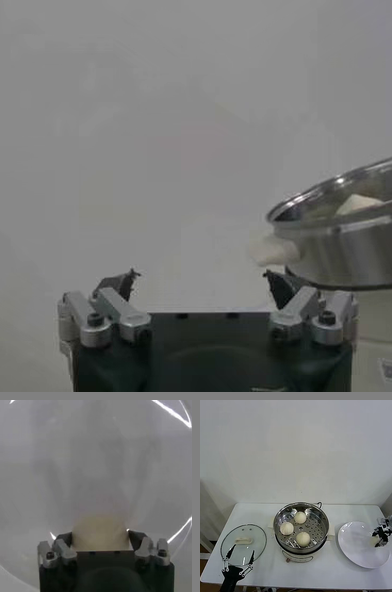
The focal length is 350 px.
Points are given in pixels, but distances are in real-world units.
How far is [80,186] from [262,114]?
0.392 m

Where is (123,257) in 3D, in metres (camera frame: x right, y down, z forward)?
(-0.144, 0.120, 0.684)

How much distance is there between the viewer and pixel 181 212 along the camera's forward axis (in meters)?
0.700

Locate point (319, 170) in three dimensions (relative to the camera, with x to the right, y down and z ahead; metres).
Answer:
(0.256, -0.052, 0.741)

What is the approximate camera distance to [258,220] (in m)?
0.724

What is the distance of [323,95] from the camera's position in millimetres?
740

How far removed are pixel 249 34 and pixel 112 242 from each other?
50.1cm

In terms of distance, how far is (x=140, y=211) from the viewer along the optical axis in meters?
0.687

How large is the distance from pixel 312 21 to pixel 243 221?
1.444 feet

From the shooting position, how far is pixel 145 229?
690mm

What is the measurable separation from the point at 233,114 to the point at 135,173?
9.06 inches

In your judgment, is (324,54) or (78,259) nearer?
(78,259)

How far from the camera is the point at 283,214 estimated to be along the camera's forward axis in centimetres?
47.7

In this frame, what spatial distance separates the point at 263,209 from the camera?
725 mm

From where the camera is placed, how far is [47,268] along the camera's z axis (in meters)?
0.662

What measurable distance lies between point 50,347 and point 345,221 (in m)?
0.609

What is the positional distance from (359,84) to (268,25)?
23.0 centimetres

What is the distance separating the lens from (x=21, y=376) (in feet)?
2.170

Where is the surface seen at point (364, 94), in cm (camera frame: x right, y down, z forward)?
(35.7, -21.5, 75.3)

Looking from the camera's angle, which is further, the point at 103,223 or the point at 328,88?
the point at 328,88
